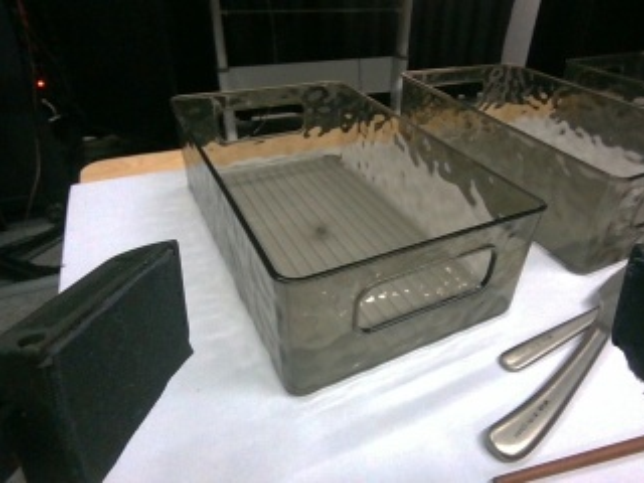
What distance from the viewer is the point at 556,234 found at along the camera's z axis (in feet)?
0.99

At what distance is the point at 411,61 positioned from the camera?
7.512ft

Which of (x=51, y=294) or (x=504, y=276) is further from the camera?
(x=51, y=294)

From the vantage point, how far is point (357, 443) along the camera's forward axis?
19.7cm

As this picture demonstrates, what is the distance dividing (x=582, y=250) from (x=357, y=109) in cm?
22.2

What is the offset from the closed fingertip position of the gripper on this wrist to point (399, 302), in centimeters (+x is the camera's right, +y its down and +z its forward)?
(3.0, 3.1, 16.0)

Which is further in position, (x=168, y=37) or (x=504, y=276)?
(x=168, y=37)

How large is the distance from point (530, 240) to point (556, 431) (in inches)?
3.86

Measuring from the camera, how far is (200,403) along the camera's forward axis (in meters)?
0.22

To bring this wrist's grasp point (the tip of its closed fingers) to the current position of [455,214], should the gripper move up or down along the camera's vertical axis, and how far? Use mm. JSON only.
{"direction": "up", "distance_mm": 27}

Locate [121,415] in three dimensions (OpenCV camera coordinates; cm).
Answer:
(-3.1, 2.7, 7.1)

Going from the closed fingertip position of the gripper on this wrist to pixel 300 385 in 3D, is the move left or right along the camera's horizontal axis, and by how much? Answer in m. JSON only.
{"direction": "left", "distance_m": 0.029}

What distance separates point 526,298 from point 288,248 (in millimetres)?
168

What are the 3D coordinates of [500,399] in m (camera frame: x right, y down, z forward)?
(0.090, 0.080, 0.214)

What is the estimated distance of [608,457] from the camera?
0.612ft

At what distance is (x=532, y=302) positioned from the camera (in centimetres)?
27.2

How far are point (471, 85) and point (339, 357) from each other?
1.288 ft

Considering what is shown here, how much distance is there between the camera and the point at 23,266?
122.2cm

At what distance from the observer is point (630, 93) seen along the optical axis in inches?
17.69

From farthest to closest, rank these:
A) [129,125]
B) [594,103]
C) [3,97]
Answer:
[129,125] → [3,97] → [594,103]

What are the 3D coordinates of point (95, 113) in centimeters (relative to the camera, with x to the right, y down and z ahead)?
(-87.8, -49.8, 177.4)

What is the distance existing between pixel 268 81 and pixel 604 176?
1631 millimetres

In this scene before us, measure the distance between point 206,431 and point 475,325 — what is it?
0.16m

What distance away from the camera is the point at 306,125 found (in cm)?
42.7

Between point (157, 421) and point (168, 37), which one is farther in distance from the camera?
point (168, 37)

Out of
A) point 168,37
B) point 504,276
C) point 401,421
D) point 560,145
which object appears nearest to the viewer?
point 401,421

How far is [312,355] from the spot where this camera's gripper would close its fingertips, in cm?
10.7
